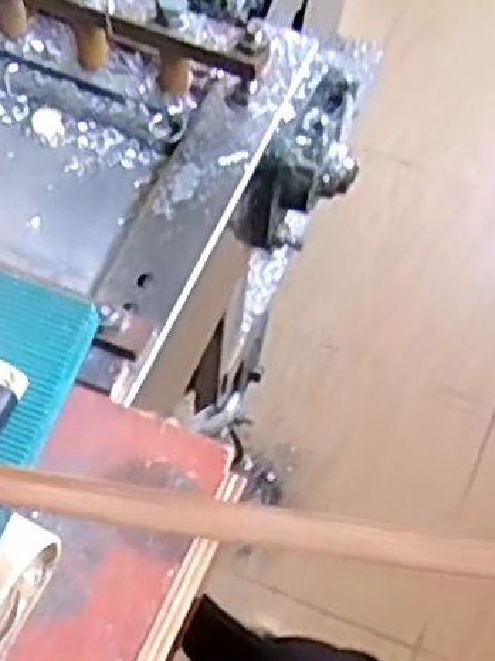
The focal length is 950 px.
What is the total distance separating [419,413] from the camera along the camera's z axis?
1.143 metres

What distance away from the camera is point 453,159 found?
1.373 metres

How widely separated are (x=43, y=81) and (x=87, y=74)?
0.95 inches

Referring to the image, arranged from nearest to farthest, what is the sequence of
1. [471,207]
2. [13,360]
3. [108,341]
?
[13,360] → [108,341] → [471,207]

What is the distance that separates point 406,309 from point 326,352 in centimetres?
13.2

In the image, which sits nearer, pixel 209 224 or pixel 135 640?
pixel 135 640

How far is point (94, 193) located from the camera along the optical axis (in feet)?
1.626

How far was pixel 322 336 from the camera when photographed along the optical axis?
3.839ft

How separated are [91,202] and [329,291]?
0.726 meters

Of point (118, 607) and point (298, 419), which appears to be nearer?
point (118, 607)

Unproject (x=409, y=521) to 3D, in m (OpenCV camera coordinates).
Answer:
(0.189, 0.222, 1.097)

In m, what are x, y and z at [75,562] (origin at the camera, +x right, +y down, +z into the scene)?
(-0.069, 0.093, 0.372)

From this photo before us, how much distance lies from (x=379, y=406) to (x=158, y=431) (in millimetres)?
770

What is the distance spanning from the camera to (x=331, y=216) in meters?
1.233

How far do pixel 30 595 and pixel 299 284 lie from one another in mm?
857

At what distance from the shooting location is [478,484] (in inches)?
43.69

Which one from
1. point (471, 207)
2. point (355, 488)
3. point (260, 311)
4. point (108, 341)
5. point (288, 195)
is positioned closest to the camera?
point (108, 341)

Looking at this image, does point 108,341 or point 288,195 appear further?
point 288,195

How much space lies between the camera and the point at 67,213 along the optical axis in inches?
19.10

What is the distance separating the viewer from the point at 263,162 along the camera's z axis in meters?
0.507

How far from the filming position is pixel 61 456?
39.3cm

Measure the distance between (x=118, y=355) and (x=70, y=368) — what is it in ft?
0.232

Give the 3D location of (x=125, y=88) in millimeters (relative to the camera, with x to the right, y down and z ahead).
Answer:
(-66, -129, 530)
